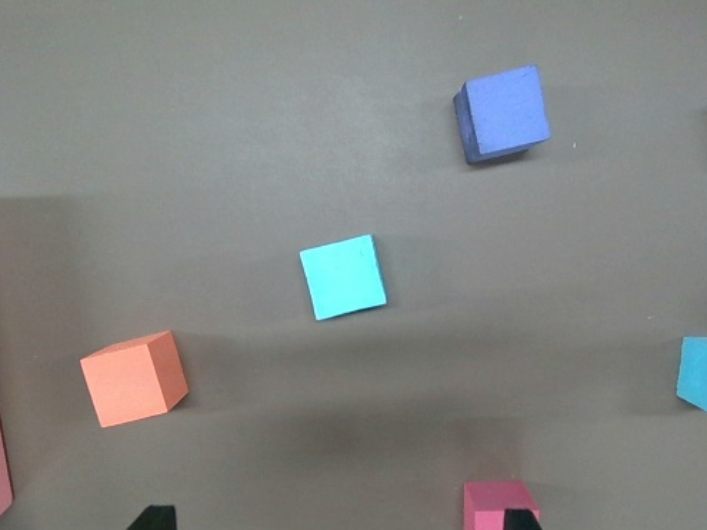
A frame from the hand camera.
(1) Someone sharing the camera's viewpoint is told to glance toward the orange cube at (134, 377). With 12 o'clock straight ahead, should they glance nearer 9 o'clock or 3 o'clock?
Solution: 9 o'clock
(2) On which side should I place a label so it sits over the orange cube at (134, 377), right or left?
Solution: left
